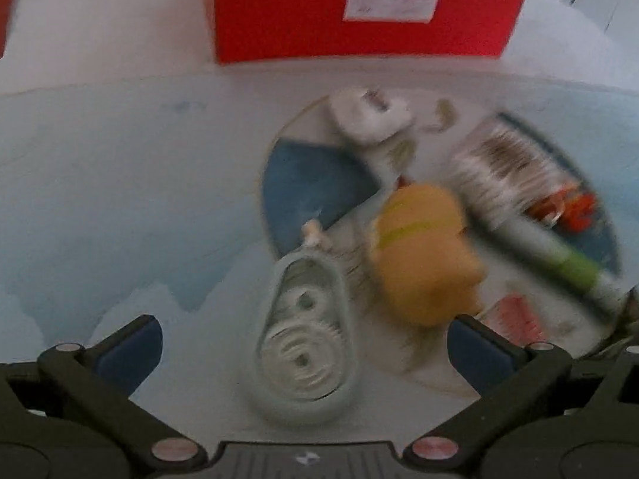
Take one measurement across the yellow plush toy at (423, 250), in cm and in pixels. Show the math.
Real span ≈ 4.3 cm
Edges: (373, 270), (465, 235)
Apparent span = √((465 - 373)² + (270 - 235)²) = 98 px
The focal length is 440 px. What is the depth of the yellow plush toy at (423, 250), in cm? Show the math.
Depth = focal length × real span / apparent span = 440 × 4.3 / 98 = 19.3 cm
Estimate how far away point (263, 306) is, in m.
0.188
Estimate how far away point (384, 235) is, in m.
0.195
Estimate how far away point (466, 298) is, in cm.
17.8
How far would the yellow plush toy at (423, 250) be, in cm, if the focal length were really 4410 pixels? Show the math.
Depth = focal length × real span / apparent span = 4410 × 4.3 / 98 = 193.5 cm
